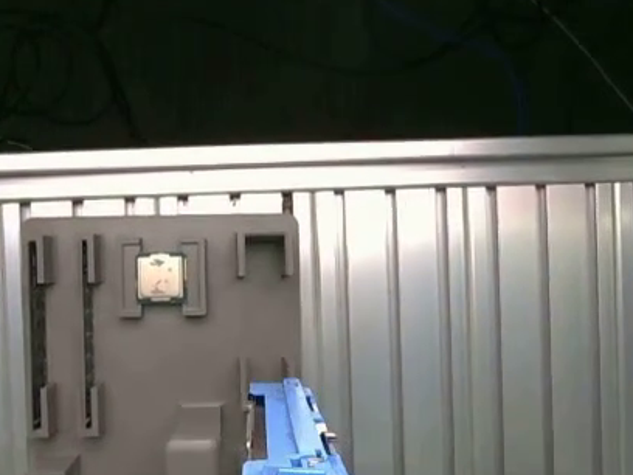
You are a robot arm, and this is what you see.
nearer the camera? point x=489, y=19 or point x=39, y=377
point x=39, y=377
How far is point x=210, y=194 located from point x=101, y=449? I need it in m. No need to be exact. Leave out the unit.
0.21
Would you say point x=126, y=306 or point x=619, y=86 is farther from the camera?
point x=619, y=86
